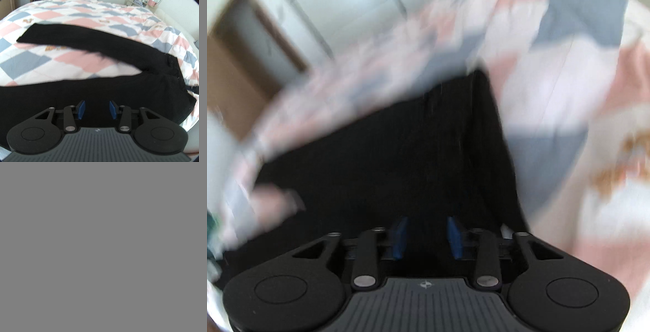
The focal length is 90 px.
point <44, 47> to the black trousers at <112, 52> dist: 23.5 cm.
the checked bedspread at <31, 60> camera range: 22.8 cm.
straight-line distance point <158, 91> to point <94, 95>: 19.6 cm.
